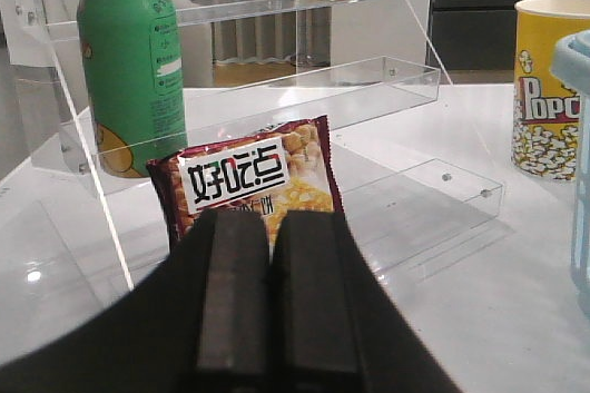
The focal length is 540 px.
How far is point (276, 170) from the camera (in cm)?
38.5
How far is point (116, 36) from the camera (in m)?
0.348
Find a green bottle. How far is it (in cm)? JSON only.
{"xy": [129, 50], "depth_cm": 35.2}
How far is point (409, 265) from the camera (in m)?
0.450
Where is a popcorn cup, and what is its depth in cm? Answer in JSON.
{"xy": [546, 84], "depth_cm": 54.9}
